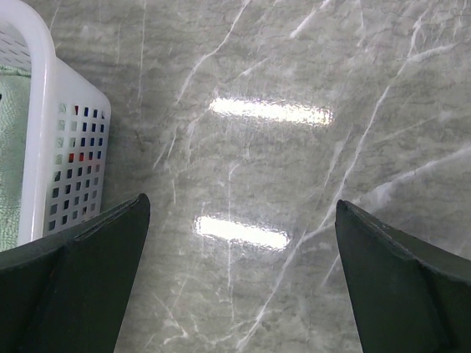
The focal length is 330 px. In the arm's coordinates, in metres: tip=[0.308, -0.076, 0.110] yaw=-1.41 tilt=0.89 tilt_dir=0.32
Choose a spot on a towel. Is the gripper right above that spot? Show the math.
Towel: at (9, 86)
Where the gripper would land: (272, 190)
Offset right in the image ≈ -0.176 m
Offset up in the image ≈ 0.071 m
Image right, in the arm's axes = (cos(yaw), sin(yaw)) = (cos(-1.41), sin(-1.41)) = (0.160, -0.987)
Image up, in the arm's axes = (-sin(yaw), cos(yaw)) = (0.987, 0.160)
Move = offset right × image right + offset up × image up = -0.176 × (0.160, -0.987) + 0.071 × (0.987, 0.160) = (0.042, 0.185) m
Goal = tip + move = (0.308, -0.076) + (0.042, 0.185) = (0.350, 0.109) m
Length of the move = √(0.042² + 0.185²) = 0.190 m
Lined up (within 0.02 m)? 0.190 ≥ 0.02, so no
